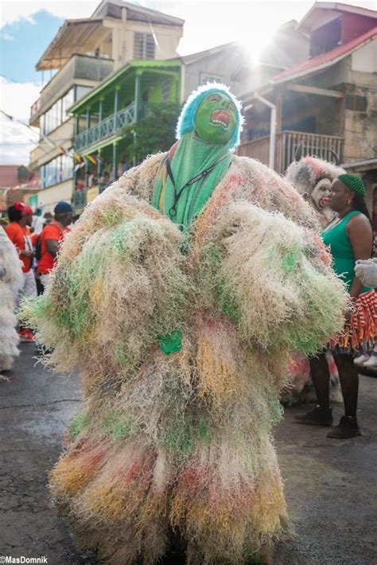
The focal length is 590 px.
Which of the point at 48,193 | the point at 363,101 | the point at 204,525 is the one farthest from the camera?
the point at 48,193

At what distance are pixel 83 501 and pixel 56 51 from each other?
33.9 meters

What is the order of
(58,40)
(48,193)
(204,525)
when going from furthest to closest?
(48,193) > (58,40) > (204,525)

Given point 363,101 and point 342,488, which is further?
point 363,101

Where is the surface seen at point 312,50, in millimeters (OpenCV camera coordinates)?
(3996, -7442, 19031)

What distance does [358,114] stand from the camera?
16656 millimetres

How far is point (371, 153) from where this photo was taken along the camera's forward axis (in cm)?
1683

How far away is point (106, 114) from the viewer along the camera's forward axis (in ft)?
96.9

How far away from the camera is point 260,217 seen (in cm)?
242

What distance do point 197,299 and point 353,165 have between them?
36.5 ft

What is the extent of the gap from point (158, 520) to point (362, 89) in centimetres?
1644

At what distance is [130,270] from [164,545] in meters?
1.10

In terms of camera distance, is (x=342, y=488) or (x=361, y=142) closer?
(x=342, y=488)

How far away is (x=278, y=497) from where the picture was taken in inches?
97.3

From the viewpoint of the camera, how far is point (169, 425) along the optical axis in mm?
2367

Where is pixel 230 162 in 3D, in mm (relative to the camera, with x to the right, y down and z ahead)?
(195, -560, 2773)

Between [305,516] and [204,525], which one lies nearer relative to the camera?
[204,525]

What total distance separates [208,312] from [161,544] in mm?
941

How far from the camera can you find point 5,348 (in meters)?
6.54

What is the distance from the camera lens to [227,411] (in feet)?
7.85

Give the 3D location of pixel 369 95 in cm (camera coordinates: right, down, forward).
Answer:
(511, -527, 1675)

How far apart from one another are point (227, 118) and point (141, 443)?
1.51 meters

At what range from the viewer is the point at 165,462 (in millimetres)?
2312
